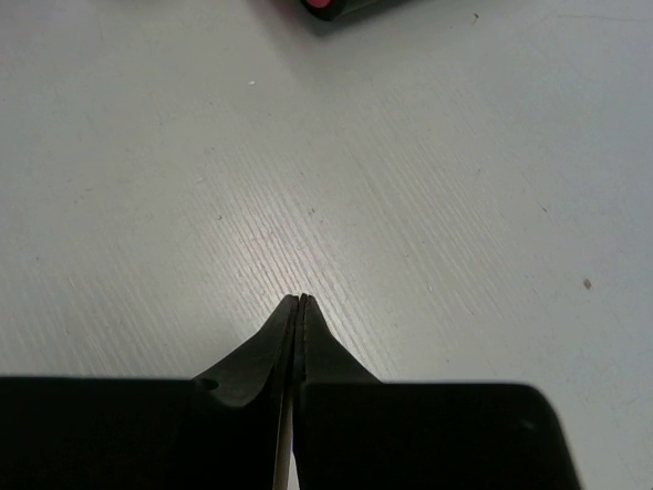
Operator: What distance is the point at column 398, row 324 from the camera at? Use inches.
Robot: It's roughly 9.8 in from the lens.
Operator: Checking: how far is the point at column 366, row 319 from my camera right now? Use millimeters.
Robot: Maybe 246 mm.
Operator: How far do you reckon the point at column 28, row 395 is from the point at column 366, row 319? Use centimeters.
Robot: Roughly 22.1 cm in a straight line.
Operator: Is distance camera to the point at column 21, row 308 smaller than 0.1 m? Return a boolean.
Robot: false
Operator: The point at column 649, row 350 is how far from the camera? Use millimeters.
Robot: It's roughly 282 mm from the lens.
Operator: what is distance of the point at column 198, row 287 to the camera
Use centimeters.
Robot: The point at column 198, row 287 sits about 23.1 cm away.
